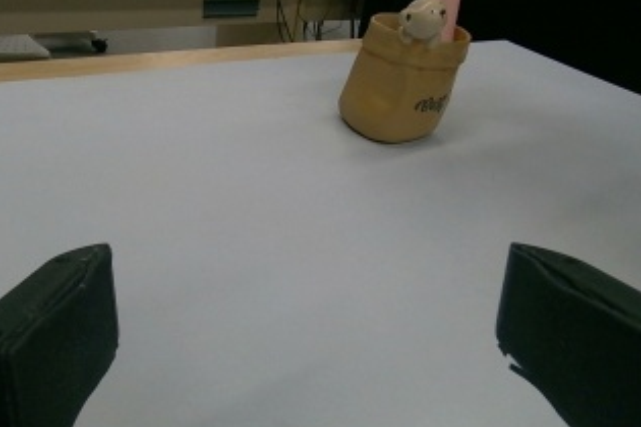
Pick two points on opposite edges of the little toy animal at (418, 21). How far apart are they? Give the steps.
True span: about 2.8 cm
Opposite edges: (399, 21), (444, 21)
Span in pixels = 444 - 399 = 45 px
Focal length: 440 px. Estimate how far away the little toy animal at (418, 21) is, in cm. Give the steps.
Distance from the camera = focal length * true span / span in pixels = 440 * 2.8 / 45 = 27.4 cm
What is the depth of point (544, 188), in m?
0.319
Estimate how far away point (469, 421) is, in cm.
17.0
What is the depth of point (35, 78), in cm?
40.1
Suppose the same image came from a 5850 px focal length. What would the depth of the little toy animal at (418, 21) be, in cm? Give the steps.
Distance from the camera = focal length * true span / span in pixels = 5850 * 2.8 / 45 = 364.0 cm
